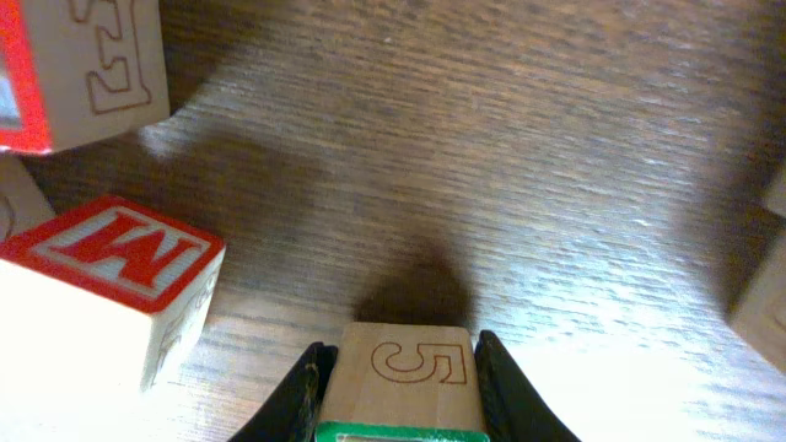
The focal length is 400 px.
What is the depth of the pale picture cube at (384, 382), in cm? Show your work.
Physical size ≈ 2.8 cm
Endpoints: (329, 382), (477, 382)
Size in the image = 477 - 329 = 148 px
Depth = focal length * physical size / size in the image = 400 * 2.8 / 148 = 7.6 cm
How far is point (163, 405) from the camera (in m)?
0.12
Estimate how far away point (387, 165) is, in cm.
8.7
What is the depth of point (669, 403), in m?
0.11
